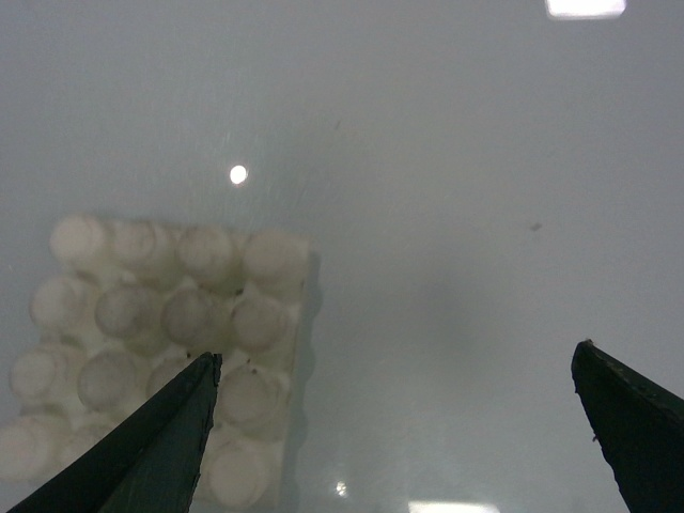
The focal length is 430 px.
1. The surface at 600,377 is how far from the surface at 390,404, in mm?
Approximately 143 millimetres
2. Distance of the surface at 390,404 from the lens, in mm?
Approximately 220 millimetres
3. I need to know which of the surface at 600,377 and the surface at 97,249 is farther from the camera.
The surface at 97,249
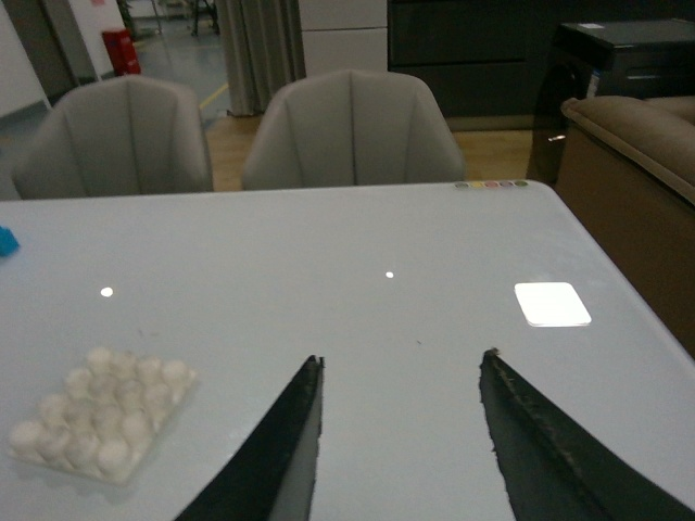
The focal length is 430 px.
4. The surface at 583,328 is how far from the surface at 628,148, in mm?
Approximately 951 millimetres
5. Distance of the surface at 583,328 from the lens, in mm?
Approximately 519 millimetres
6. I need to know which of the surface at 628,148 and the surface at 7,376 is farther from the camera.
The surface at 628,148
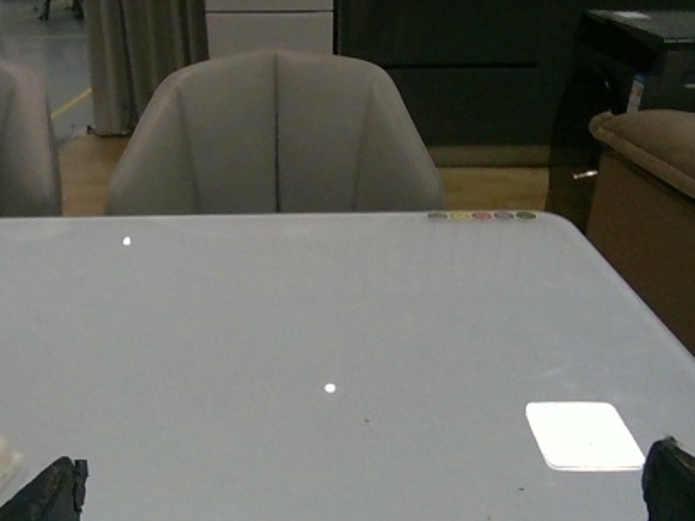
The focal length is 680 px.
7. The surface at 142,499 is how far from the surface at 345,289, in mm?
Approximately 346 millimetres
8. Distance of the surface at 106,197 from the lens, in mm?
Approximately 912 millimetres
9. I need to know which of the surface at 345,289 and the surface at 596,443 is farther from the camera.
The surface at 345,289
